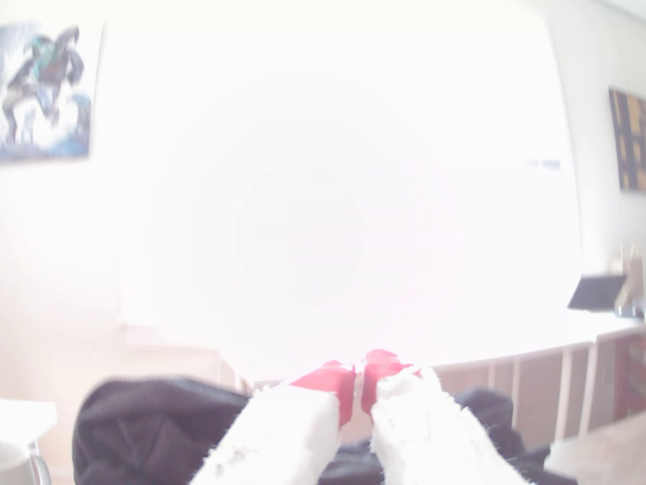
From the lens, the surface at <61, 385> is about 1.82 m away.
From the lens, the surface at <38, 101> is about 1.86 m away.
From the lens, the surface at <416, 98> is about 2.17 m away.
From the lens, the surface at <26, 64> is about 1.85 m away.
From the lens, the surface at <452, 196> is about 2.17 m away.
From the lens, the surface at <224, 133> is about 2.00 m away.
